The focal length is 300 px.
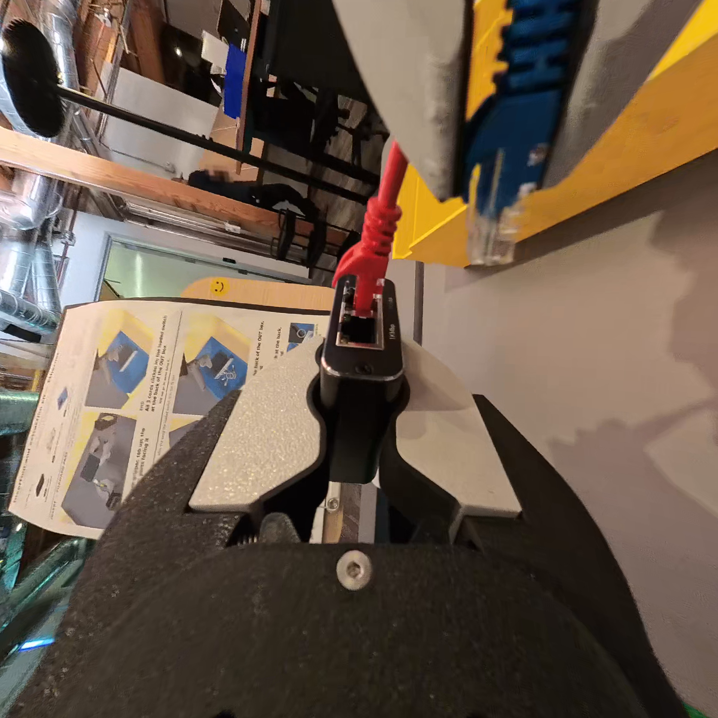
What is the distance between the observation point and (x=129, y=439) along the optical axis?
1.168ft

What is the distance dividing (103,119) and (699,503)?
20.118 ft

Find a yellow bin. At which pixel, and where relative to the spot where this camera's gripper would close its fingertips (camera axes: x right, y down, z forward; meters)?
(640, 136), offset (0.175, -0.129, 0.042)

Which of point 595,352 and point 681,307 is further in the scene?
point 595,352

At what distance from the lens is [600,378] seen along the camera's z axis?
241 millimetres

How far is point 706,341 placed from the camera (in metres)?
0.190

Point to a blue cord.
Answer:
(516, 116)

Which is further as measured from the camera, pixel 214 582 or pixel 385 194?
pixel 385 194

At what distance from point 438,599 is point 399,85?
82mm

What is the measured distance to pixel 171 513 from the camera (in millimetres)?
61

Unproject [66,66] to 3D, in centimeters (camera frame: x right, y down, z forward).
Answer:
(-275.5, -274.8, 283.2)

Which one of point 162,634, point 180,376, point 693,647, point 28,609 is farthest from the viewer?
point 28,609

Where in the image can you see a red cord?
[383,217]

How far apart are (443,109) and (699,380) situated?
0.253m

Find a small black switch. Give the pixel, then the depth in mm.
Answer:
(359,411), 84 mm

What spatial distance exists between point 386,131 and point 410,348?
3081 mm

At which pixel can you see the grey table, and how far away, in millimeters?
[563,387], 266 millimeters

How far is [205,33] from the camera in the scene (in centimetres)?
167.8

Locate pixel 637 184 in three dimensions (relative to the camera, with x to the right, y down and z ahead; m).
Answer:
(0.215, -0.134, 0.232)

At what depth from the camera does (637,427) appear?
215 millimetres

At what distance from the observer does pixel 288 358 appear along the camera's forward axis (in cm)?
10.9

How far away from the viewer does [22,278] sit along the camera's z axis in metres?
2.542

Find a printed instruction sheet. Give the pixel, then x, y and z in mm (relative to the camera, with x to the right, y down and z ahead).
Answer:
[128,387], at (-282, 35, 369)
